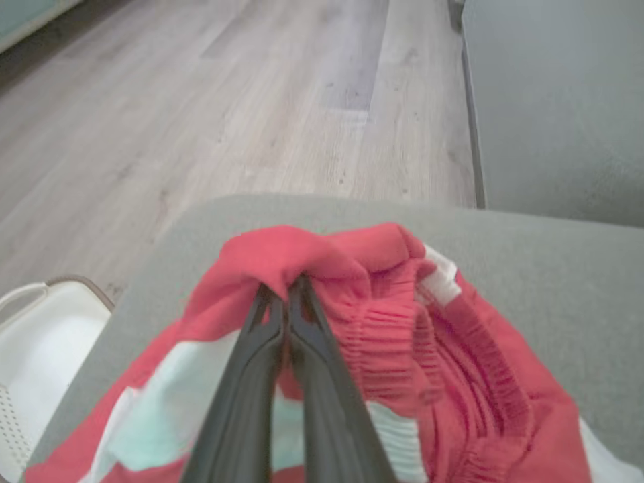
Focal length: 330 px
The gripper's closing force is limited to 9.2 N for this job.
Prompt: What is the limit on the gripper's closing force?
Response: The gripper's closing force is limited to 9.2 N.

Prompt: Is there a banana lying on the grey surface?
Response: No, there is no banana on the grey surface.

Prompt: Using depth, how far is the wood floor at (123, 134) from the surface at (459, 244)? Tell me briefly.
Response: 50.9 in or so.

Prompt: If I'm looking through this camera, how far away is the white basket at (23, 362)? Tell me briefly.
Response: Roughly 19.3 in from the viewpoint.

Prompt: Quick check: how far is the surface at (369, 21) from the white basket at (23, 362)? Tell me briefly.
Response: About 77.6 in.

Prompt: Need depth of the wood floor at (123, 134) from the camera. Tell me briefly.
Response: It's about 45.8 in away.

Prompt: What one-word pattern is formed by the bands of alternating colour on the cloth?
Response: Stripes

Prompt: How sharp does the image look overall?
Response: The image looks soft and slightly blurry.

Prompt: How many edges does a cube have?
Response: A cube has twelve edges.

